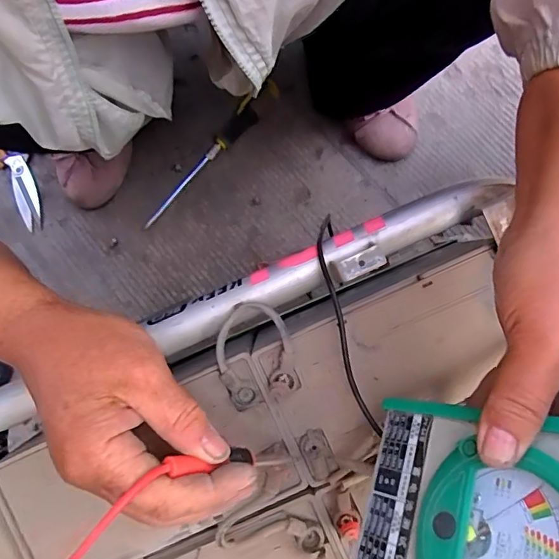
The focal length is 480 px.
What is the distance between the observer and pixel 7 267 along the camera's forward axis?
0.853 ft

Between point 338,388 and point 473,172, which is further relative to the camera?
point 473,172

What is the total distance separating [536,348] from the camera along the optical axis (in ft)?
0.653

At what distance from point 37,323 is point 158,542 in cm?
17.8

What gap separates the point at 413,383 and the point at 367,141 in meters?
0.392

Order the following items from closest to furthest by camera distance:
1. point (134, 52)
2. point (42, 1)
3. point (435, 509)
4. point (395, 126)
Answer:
point (435, 509) < point (42, 1) < point (134, 52) < point (395, 126)

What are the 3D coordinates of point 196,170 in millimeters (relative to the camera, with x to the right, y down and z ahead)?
(-111, -145, 642)

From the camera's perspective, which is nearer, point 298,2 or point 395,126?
point 298,2

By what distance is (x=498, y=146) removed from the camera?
2.085 feet

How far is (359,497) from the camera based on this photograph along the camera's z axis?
323 millimetres

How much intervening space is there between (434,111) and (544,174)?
47.0 cm

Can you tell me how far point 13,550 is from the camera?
12.33 inches

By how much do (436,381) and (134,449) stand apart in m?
0.195

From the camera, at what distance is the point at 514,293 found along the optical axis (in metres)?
0.207

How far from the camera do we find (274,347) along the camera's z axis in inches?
12.62

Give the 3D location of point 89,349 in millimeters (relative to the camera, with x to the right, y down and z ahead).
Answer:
(-92, 34, 233)

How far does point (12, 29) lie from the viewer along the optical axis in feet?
0.855

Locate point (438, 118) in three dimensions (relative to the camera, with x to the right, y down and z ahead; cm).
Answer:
(21.3, -21.6, 64.7)

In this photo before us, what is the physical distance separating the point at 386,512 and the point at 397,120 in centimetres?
50.2

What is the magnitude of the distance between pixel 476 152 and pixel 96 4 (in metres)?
0.517

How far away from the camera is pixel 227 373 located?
315 mm

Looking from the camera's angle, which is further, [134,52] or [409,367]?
[134,52]

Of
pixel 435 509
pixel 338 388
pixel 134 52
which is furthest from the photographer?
pixel 134 52
